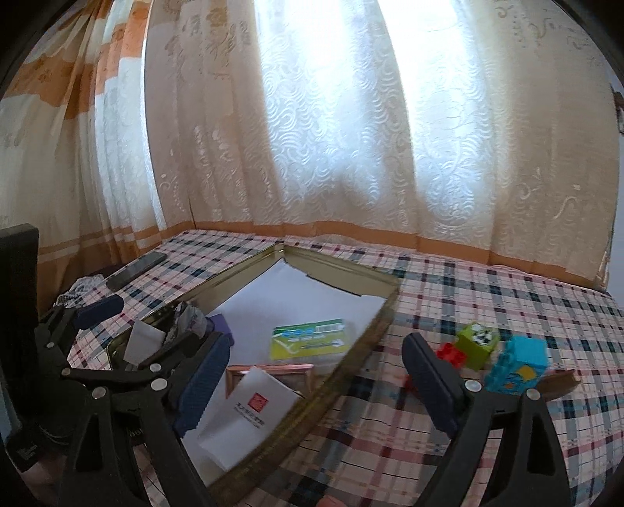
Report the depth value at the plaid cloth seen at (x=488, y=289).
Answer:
Approximately 307 mm
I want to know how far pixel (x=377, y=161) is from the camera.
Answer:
Approximately 365 mm
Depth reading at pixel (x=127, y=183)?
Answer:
Approximately 596 mm
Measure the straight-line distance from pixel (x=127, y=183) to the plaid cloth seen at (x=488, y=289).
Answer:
Approximately 1013 mm
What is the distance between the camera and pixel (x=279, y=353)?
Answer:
Approximately 203 mm
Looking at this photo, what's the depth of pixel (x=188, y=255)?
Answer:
Approximately 489 mm
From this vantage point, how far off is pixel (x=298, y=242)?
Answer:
Approximately 497 mm
